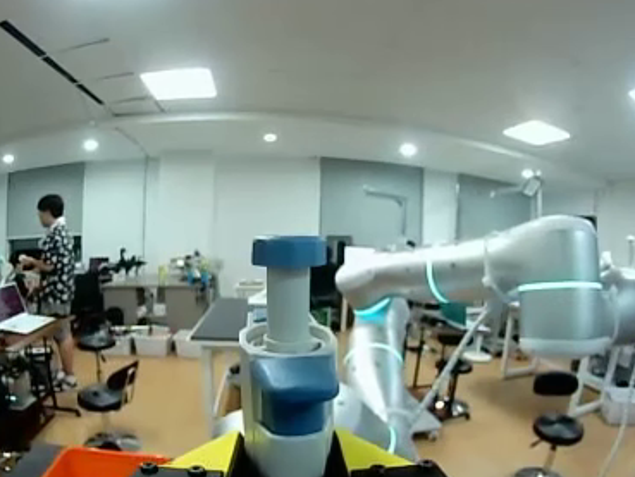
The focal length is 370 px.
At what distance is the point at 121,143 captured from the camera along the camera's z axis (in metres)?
4.181

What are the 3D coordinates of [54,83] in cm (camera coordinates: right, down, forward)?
(-214.5, -143.6, 230.8)

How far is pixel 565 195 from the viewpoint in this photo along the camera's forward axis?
5459 mm

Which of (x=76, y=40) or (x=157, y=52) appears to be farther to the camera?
(x=157, y=52)

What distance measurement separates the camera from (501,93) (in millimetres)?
2841

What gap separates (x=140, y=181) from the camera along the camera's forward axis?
16.567 ft

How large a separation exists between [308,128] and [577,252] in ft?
12.982

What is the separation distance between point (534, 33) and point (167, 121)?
3474mm

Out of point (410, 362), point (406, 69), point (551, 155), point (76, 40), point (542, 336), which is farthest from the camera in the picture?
point (551, 155)

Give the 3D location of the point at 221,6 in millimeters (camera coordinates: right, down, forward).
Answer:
(-525, -1424, 1820)

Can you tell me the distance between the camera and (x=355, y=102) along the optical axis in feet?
11.559

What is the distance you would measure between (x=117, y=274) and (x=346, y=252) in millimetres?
3203

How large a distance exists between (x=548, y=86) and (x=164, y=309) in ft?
14.386

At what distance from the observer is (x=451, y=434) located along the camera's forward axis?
216.7cm

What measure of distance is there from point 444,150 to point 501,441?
145.90 inches

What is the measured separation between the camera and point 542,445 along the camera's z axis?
1924 millimetres

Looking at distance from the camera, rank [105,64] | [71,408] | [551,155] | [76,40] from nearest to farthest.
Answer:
[76,40], [71,408], [105,64], [551,155]

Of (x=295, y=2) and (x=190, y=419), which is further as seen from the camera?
(x=190, y=419)

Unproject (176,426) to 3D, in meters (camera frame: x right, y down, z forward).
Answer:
(-0.947, 1.249, 2.096)

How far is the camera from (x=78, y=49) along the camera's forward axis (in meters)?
1.928

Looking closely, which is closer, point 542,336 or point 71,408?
point 542,336

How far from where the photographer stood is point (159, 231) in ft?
15.961

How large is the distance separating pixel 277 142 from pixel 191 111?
1.353 m
